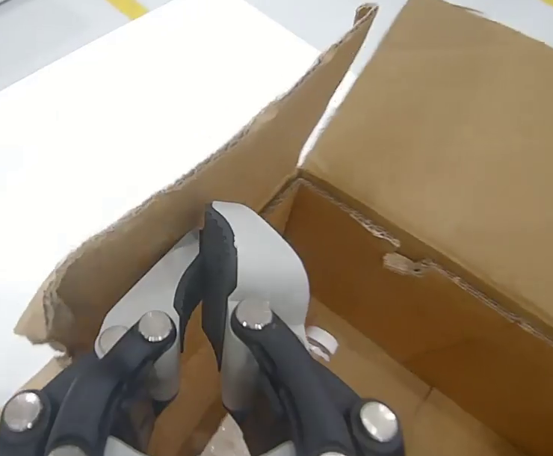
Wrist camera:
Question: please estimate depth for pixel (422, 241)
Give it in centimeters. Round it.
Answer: 22

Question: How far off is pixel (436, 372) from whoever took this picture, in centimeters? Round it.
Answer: 31

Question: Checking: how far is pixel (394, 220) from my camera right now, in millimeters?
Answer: 219

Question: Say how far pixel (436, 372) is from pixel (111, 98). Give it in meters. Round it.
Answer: 0.49

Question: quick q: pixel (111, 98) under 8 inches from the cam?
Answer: nope

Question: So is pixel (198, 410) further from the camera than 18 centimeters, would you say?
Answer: yep

